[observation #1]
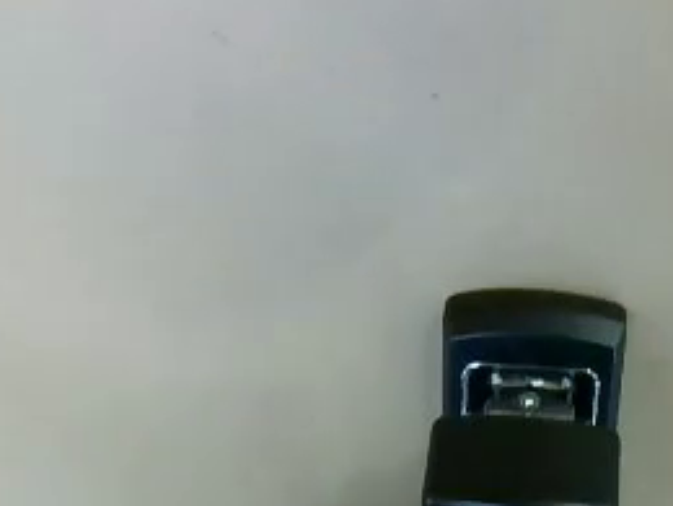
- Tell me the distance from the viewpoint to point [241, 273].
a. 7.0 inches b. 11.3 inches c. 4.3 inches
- a
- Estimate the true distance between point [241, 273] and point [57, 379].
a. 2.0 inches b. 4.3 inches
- a
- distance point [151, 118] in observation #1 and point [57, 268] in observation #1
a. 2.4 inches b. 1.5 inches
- b
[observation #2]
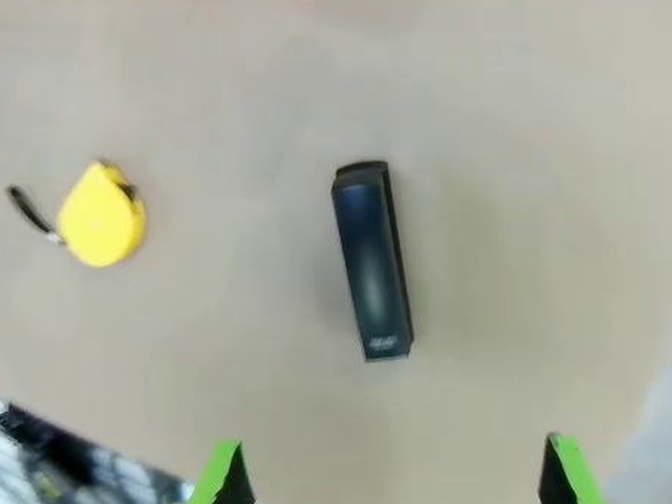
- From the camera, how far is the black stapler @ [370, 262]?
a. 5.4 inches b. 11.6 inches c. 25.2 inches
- b
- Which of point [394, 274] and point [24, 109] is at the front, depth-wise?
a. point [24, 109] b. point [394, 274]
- b
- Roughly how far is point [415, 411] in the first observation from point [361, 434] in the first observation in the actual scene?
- 0.5 inches
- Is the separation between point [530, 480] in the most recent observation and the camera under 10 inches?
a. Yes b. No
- b
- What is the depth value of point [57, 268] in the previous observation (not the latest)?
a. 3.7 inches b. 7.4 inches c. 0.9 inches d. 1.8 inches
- b
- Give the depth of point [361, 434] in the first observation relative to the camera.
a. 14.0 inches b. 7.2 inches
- b
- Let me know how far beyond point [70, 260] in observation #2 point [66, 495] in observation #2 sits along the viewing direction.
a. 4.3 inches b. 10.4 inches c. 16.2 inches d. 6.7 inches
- d
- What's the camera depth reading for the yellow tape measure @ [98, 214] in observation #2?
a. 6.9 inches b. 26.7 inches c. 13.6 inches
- c
